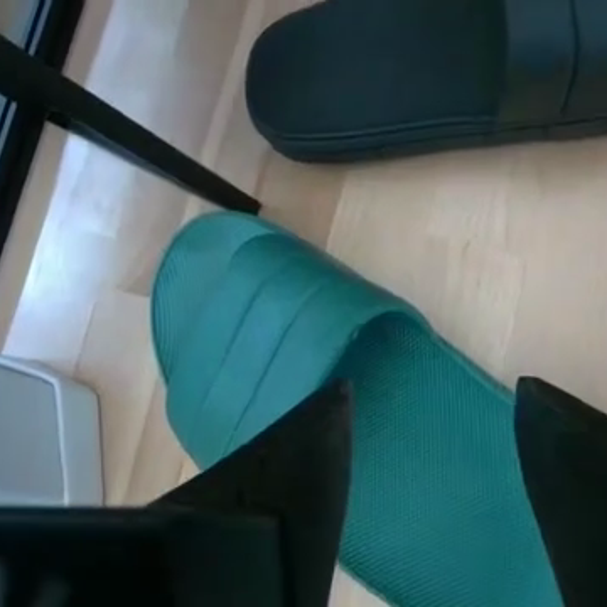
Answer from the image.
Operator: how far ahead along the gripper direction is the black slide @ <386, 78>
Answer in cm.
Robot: 15 centimeters
